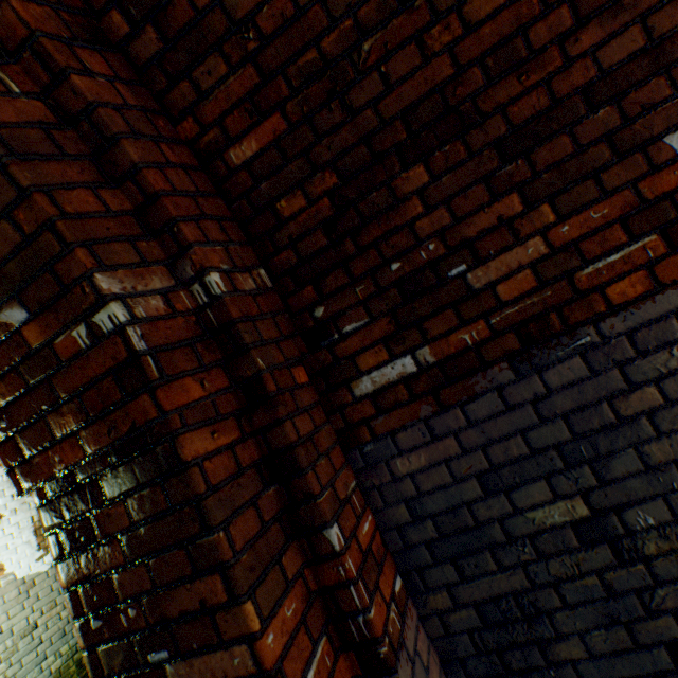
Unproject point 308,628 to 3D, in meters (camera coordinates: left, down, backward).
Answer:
(0.09, 0.88, -1.03)

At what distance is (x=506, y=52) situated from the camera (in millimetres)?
1202

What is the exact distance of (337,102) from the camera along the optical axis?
1315mm

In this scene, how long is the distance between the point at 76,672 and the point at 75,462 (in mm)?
5656

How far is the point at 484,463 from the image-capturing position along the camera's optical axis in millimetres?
1347

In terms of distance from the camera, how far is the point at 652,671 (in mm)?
1192

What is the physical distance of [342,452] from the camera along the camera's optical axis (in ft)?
4.78

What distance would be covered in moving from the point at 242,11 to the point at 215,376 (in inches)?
51.5

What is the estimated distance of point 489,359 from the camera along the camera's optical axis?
4.37 feet

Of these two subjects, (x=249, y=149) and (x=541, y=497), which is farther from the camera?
(x=249, y=149)

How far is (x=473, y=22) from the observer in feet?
3.91

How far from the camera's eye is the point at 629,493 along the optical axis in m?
1.21

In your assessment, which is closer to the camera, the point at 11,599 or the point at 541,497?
the point at 541,497

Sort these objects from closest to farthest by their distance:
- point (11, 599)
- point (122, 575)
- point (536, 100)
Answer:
point (122, 575), point (536, 100), point (11, 599)

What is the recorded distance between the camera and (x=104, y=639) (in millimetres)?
1032

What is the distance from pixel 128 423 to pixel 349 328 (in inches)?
34.2

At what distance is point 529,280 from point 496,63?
30.9 inches

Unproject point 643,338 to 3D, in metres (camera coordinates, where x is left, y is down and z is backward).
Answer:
(-1.07, 0.00, -1.19)

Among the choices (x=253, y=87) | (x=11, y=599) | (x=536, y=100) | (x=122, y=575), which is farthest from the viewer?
(x=11, y=599)

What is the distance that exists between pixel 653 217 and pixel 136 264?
5.68 feet

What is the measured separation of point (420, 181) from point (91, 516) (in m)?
1.62

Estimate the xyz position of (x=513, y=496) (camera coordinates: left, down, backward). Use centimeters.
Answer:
(-68, 61, -132)

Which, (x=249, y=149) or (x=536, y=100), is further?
(x=249, y=149)
